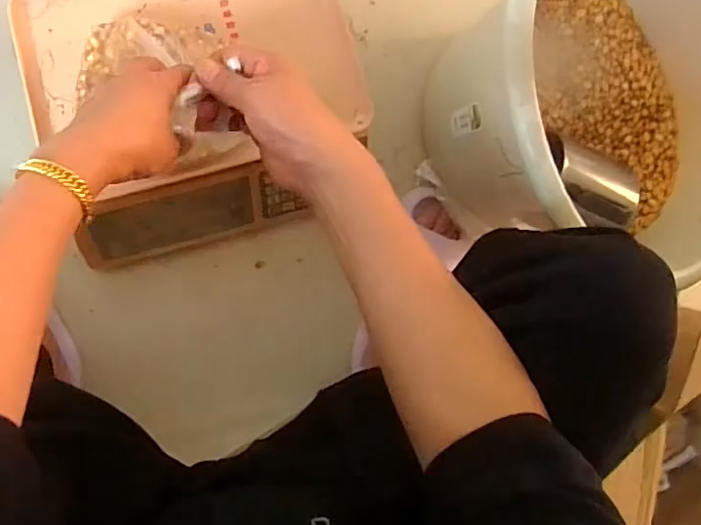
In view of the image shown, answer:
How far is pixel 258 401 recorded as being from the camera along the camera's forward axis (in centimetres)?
73.6

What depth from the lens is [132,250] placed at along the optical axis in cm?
64.2

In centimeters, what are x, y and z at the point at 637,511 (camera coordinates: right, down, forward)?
(29.5, 23.9, 50.2)

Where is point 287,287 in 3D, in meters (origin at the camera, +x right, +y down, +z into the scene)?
(-0.075, 0.029, 0.715)

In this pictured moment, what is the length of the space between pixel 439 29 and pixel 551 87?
204 mm

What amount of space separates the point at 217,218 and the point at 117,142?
335mm

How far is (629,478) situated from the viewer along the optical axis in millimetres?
488

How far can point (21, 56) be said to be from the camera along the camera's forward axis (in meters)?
0.50

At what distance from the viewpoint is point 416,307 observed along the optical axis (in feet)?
1.19

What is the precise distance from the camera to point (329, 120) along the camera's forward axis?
0.39m

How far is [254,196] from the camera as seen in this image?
650mm

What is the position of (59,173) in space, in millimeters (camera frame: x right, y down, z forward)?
(-147, -44, 279)

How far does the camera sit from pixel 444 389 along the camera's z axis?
13.53 inches

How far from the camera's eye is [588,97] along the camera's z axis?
0.62m

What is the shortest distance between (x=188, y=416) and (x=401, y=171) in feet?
1.30
